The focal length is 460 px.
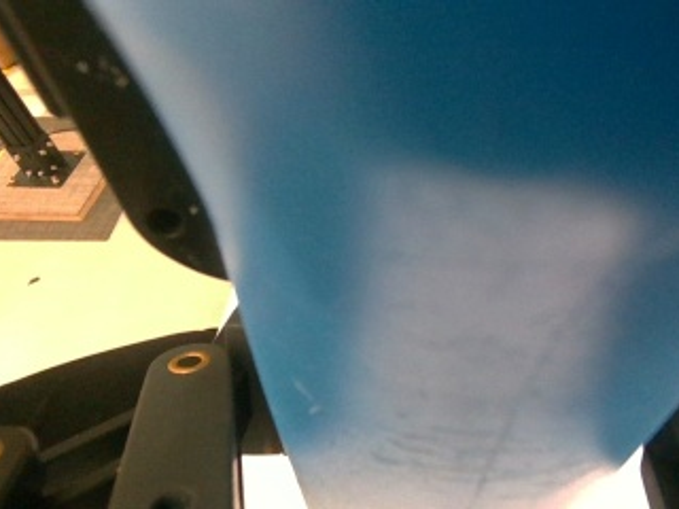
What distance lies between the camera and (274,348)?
0.215 ft

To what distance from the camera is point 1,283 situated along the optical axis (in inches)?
51.07

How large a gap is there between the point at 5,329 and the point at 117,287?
0.872 feet

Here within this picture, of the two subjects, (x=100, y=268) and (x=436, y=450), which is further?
(x=100, y=268)

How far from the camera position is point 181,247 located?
68 millimetres

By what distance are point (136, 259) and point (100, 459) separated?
136.2cm

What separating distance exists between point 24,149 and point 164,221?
5.996ft

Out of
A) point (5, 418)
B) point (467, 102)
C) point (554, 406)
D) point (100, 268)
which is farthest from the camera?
point (100, 268)

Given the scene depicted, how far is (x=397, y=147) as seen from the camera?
40 mm

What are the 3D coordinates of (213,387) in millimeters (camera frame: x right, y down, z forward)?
(-19, 20, 73)

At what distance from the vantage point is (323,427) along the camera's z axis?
0.238 ft

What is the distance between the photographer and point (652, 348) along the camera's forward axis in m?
0.051

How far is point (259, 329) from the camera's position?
0.214 feet

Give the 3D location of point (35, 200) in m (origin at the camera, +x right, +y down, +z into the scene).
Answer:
(-0.954, -0.171, 1.521)

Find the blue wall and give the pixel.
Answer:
[520,264]

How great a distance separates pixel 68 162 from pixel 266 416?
1.851m

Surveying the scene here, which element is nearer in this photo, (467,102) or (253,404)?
(467,102)

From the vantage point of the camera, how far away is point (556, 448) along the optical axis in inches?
2.62
